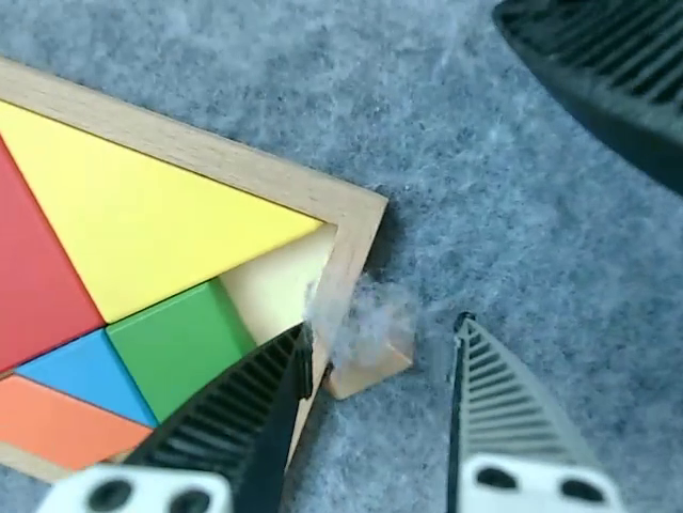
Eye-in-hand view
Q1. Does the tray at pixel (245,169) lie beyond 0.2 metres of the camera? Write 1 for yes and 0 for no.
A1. 0

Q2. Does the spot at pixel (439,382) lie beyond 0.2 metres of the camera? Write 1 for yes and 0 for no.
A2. 0

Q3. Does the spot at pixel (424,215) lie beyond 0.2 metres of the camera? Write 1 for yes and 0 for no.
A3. 0

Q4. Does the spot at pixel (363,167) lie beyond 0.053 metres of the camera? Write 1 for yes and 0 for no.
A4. 1

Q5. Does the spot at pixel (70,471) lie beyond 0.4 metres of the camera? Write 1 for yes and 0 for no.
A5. 0

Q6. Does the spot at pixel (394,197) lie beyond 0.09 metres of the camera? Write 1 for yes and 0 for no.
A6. 1

